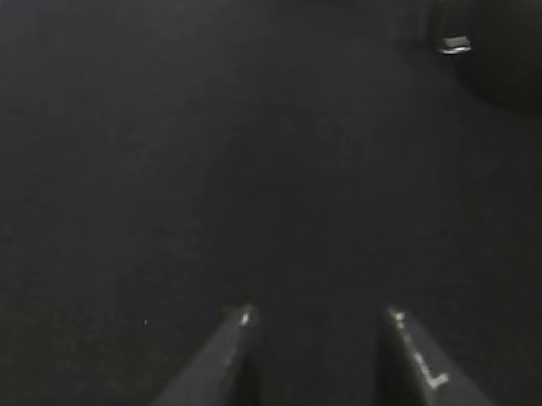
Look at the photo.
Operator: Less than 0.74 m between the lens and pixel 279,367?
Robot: yes
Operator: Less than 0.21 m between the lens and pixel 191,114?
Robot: no
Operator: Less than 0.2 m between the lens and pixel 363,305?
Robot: no
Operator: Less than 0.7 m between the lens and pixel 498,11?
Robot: yes
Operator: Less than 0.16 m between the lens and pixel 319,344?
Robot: no
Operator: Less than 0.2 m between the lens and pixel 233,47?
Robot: no
